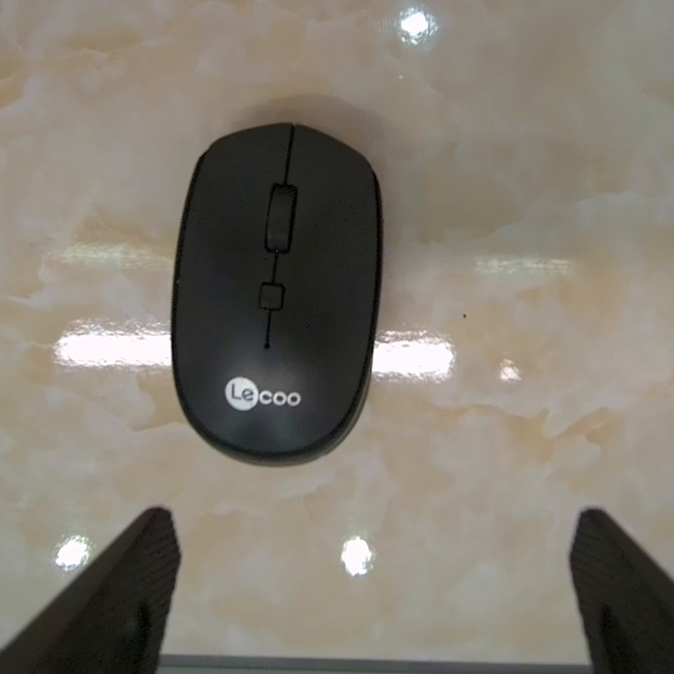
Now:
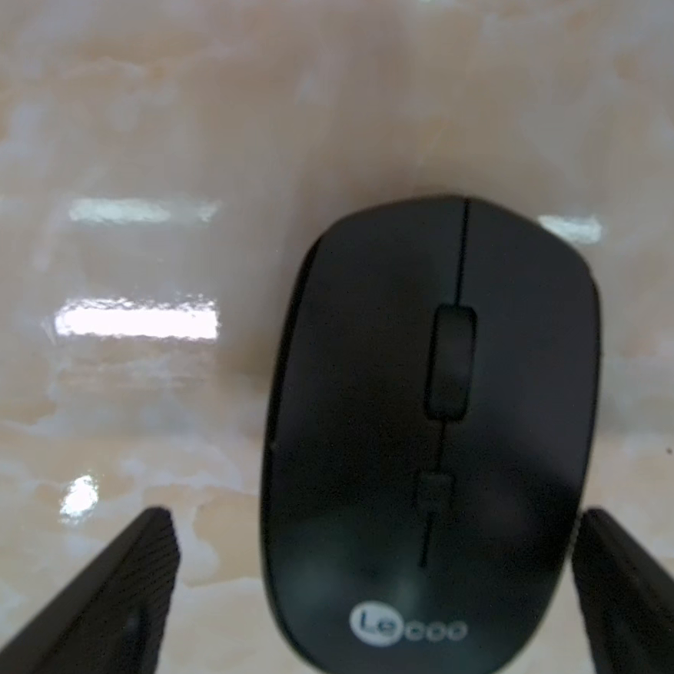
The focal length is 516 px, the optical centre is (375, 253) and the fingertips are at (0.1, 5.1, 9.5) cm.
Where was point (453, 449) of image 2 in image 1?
[282, 271]
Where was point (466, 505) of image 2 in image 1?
[292, 307]
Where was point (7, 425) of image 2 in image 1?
[10, 299]
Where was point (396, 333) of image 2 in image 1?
[248, 202]
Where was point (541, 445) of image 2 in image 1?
[343, 273]
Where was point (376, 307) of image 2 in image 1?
[237, 187]
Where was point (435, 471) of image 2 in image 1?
[272, 284]
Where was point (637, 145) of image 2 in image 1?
[409, 98]
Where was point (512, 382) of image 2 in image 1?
[322, 233]
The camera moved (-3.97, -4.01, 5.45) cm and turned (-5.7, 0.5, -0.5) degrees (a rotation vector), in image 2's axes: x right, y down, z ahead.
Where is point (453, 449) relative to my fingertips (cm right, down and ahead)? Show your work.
Same point in image 1: (282, 271)
Lens distortion: small
Corrected for the turn = (282, 271) rotated by (5.7, -0.5, 0.5) degrees = (277, 219)
Shift in y = 219 - 449 = -230 px
Pixels from centre = 219 - 253 = -34 px
Depth = (focal length × move down - pixels from centre × move ahead) / shift = (516 × (-4.01) - (-34) × 5.45) / (-230) = (-2069.16 - (-185.3)) / (-230) = -1883.86 / (-230) = 8.2 cm
Right of the camera ≈ 1.2 cm
Down from the camera ≈ 2.9 cm
From the fingertips = (right, down, depth) - fingertips = (1.2, 2.9, 8.2) - (0.1, 5.1, 9.5) = (1.1, -2.2, -1.3) cm
Between the fingers? no
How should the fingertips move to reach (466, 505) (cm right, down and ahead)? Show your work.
Same point in image 1: (292, 307)
Lens distortion: small
Corrected for the turn = (292, 307) rotated by (5.7, -0.5, 0.5) degrees = (288, 255)
Shift in y = 255 - 505 = -250 px
Pixels from centre = 255 - 253 = 2 px
Depth = (focal length × move down - pixels from centre × move ahead) / shift = (516 × (-4.01) - 2 × 5.45) / (-250) = (-2069.16 - 10.9) / (-250) = -2080.06 / (-250) = 8.3 cm
Right of the camera ≈ 1.5 cm
Down from the camera ≈ 3.8 cm
From the fingertips = (right, down, depth) - fingertips = (1.5, 3.8, 8.3) - (0.1, 5.1, 9.5) = (1.4, -1.3, -1.2) cm
Between the fingers? maybe
